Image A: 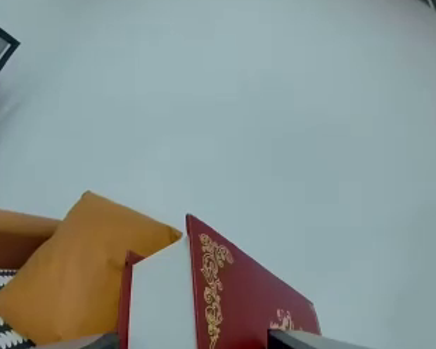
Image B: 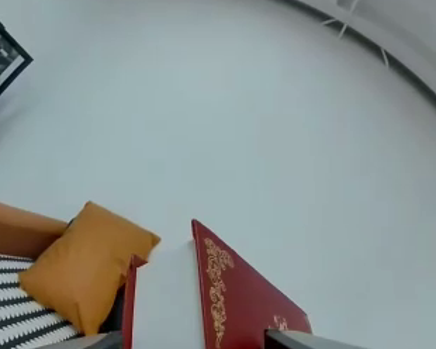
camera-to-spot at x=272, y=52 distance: 135.0 centimetres.
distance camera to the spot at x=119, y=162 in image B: 109.2 centimetres.
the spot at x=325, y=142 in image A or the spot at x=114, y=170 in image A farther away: The spot at x=114, y=170 in image A.
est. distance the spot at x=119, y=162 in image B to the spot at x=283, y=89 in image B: 99.5 centimetres.
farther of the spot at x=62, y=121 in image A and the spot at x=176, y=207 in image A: The spot at x=62, y=121 in image A.
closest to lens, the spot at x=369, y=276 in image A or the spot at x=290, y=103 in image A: The spot at x=369, y=276 in image A.
